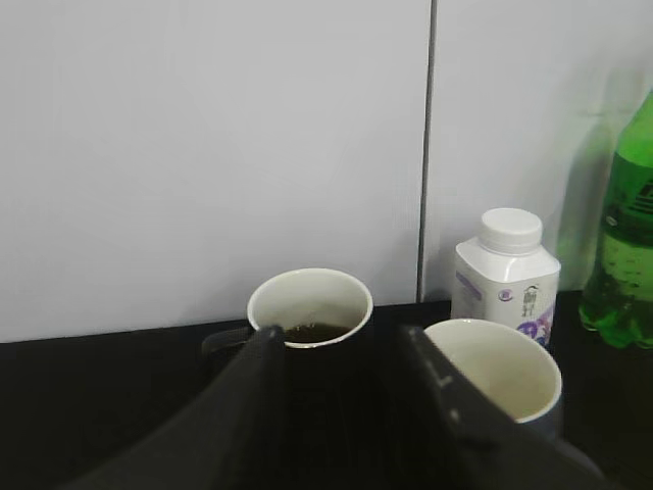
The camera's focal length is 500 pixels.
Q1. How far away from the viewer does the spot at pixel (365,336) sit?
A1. 302mm.

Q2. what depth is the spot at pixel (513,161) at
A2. Approximately 414mm.

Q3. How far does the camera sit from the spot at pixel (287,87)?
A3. Roughly 369mm from the viewpoint.

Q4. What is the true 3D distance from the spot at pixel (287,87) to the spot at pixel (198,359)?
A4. Close to 221mm.

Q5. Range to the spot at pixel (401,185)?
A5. That's 416mm.

